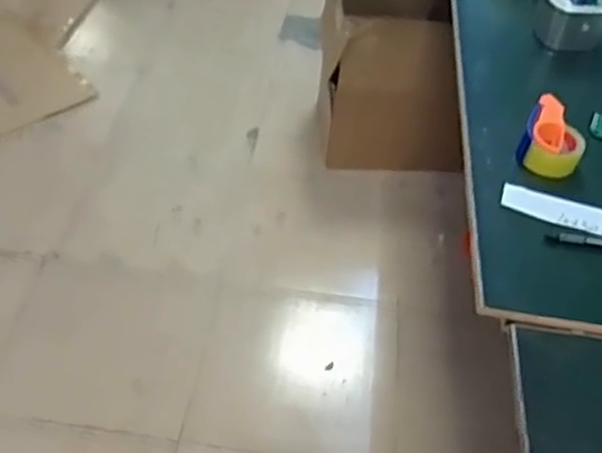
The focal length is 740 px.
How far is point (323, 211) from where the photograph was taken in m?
2.36

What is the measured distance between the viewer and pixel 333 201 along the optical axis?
239.5 cm

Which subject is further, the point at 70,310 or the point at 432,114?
the point at 432,114

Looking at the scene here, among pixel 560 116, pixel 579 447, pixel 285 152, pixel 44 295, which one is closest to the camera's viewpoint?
pixel 579 447

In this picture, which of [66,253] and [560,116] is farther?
[66,253]

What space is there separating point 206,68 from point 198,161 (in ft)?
1.74

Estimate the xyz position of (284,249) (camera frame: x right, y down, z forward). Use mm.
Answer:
(-49, 70, 2202)

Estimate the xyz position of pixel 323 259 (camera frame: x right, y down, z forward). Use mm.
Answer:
(67, 97, 2178)

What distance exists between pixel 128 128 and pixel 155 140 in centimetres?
11.6

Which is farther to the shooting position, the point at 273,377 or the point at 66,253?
the point at 66,253

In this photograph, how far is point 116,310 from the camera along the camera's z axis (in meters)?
2.01

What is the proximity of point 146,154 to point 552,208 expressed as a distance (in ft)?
5.38

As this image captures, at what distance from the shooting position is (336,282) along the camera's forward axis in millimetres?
2111

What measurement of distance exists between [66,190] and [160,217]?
34.2 centimetres

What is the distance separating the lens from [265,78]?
2839mm

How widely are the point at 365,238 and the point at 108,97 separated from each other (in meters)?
1.18

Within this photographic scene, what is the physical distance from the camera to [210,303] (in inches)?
79.62

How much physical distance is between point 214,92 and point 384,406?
145.4cm

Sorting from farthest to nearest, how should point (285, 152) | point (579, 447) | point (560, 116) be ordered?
point (285, 152) > point (560, 116) > point (579, 447)

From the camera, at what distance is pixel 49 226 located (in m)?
2.25

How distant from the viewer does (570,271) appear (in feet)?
3.75

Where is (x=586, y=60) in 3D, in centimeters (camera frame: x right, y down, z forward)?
(61.2, -35.6, 160.3)

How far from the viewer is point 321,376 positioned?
6.151 feet
